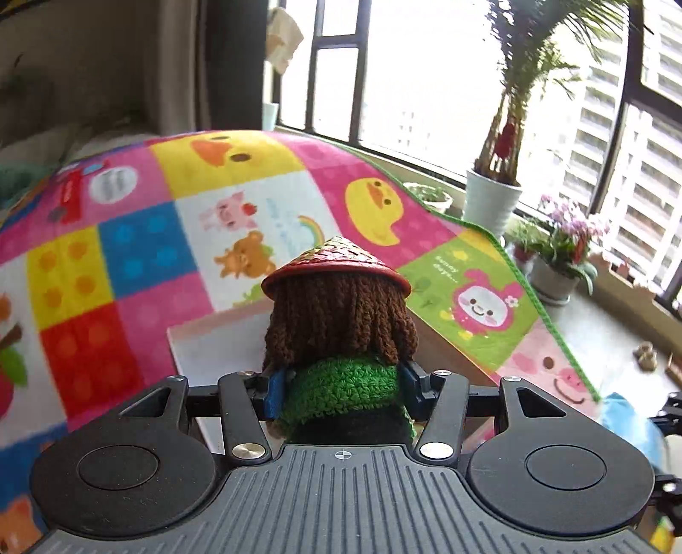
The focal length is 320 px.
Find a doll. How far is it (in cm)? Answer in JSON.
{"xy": [342, 327], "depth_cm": 11.6}
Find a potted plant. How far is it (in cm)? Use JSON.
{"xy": [559, 266], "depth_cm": 122.7}
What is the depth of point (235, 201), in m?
0.370
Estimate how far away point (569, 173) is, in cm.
143.3
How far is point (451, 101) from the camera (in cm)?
193.5
